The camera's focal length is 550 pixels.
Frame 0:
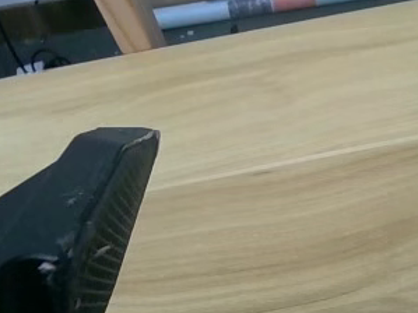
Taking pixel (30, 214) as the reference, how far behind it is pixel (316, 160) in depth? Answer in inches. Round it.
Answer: 8
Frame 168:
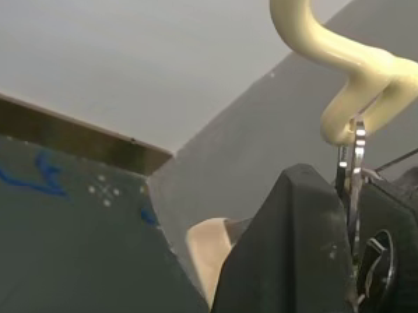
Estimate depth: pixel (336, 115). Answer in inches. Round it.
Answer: 4
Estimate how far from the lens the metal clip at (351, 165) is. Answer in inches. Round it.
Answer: 3
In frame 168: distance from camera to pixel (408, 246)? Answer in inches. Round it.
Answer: 3
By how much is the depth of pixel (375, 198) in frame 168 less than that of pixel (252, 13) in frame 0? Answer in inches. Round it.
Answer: 40
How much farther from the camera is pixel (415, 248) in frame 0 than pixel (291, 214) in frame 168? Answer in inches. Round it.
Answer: 7
